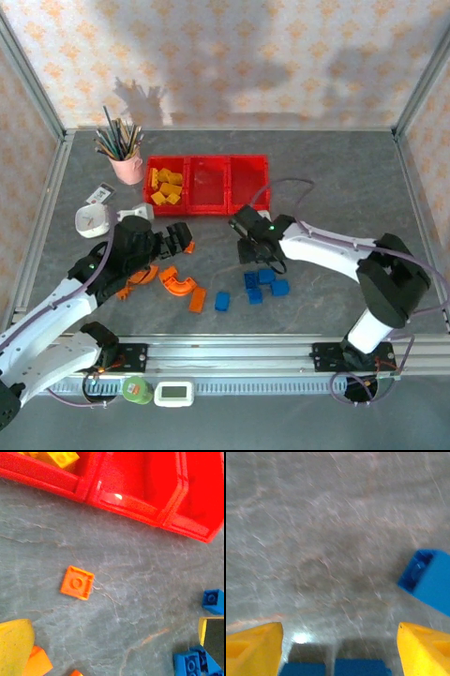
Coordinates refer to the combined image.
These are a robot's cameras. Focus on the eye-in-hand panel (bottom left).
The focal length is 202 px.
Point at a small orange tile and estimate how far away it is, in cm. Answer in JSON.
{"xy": [78, 582], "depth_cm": 24.0}
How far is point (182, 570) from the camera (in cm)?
35.3
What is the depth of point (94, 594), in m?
0.255
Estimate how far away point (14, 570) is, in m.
0.213
